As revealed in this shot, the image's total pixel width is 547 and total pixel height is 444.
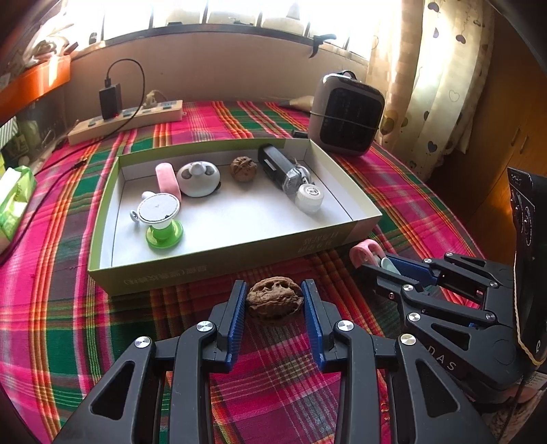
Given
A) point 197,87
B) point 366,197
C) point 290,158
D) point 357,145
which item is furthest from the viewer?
point 197,87

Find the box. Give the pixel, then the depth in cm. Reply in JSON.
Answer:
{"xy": [219, 263], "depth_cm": 13.5}

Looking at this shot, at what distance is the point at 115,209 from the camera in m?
0.16

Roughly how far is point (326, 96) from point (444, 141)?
757 mm

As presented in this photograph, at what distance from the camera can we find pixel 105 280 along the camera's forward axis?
10.1 centimetres

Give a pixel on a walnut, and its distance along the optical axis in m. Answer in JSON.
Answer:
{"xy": [275, 301], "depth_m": 0.101}

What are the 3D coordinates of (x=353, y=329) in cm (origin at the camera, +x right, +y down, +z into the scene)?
(3.2, 3.9, 7.3)

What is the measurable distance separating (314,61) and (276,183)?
0.49 metres

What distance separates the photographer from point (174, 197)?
0.490 feet

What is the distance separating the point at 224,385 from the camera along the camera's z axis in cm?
10.2

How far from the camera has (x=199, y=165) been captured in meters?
0.19

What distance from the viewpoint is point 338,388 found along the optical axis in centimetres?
10.9

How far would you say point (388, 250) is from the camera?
0.20 meters

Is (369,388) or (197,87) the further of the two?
(197,87)

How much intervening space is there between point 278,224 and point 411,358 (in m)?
0.16

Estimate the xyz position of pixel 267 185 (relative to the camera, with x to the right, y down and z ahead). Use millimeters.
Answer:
(-6, -52, 231)

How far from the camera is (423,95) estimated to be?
1.660 ft

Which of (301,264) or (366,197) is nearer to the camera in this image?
(301,264)

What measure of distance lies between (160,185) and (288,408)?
7.97 inches
